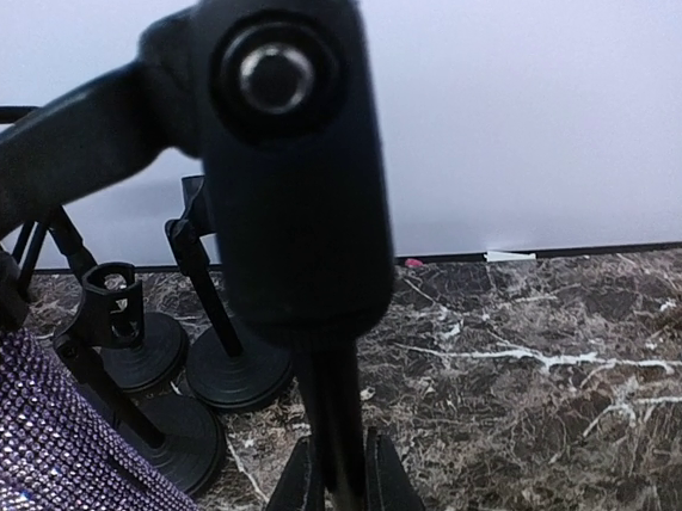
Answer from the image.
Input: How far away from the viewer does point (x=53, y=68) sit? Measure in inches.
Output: 15
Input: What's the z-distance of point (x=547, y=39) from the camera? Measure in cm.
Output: 32
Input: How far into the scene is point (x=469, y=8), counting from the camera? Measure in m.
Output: 0.31
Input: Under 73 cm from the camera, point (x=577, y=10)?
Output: yes
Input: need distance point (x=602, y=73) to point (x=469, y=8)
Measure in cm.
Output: 15
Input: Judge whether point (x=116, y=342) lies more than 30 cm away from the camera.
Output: no
